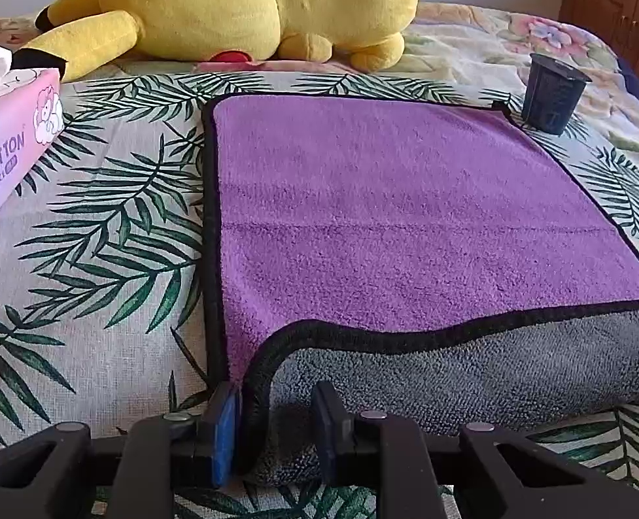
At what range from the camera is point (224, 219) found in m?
0.243

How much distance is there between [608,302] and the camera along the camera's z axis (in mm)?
236

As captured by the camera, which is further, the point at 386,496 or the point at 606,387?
the point at 606,387

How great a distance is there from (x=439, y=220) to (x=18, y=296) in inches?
8.80

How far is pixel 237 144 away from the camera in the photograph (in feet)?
1.020

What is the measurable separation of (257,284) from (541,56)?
396mm

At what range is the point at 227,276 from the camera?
21.4cm

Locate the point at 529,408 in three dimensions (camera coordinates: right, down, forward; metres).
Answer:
(0.083, 0.057, 0.171)

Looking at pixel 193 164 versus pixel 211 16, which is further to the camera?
pixel 211 16

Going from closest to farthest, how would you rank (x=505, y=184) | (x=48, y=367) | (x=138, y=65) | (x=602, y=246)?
(x=48, y=367) < (x=602, y=246) < (x=505, y=184) < (x=138, y=65)

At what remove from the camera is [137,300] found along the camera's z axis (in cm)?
19.8

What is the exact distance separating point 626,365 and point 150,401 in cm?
20.5

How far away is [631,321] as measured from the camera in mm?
218

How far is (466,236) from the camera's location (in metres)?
0.264

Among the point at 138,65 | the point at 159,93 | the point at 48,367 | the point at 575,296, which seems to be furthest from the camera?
the point at 138,65

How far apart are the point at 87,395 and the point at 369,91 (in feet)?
1.187

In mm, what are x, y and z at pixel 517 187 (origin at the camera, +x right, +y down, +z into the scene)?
(140, -51, 321)

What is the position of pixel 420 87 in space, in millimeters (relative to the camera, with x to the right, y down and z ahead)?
(103, -172, 459)

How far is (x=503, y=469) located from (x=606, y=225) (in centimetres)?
29.3

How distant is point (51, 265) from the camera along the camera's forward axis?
0.209 meters

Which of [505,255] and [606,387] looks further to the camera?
[505,255]

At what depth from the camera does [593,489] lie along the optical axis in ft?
0.216

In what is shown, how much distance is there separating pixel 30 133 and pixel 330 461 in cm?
27.0
